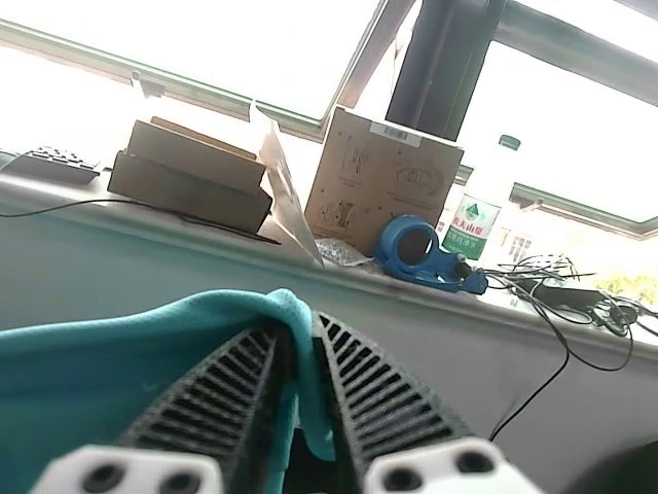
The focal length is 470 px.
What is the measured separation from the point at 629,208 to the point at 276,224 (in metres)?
1.01

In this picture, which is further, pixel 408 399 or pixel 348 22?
pixel 348 22

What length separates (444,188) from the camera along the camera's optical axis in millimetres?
804

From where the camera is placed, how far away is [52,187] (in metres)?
0.63

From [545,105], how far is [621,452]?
742mm

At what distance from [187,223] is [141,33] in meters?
0.56

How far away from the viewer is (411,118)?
35.20 inches

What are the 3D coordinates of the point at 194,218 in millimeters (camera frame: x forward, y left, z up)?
(708, 195, 32)

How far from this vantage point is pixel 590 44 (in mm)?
920

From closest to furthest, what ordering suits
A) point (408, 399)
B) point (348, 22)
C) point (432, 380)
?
point (408, 399) → point (432, 380) → point (348, 22)

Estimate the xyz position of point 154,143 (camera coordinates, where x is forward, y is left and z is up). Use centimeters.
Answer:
(67.5, 24.4, 13.9)

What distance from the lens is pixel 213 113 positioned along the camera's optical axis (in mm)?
1059

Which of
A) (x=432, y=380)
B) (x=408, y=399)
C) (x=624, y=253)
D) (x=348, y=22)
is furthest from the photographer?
(x=624, y=253)

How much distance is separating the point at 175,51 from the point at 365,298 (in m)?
0.71

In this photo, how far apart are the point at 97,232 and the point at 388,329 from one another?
0.44 metres

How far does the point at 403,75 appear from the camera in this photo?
87.8 cm

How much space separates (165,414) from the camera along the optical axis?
0.295 feet

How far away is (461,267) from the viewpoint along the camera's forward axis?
2.545 feet

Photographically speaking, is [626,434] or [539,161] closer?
[626,434]

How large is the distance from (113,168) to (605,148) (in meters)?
1.11

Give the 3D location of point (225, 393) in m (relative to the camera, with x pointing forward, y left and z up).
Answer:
(0.096, 0.020, -0.032)

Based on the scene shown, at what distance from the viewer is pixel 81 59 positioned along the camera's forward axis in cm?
97.2

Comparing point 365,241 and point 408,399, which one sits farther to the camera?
point 365,241
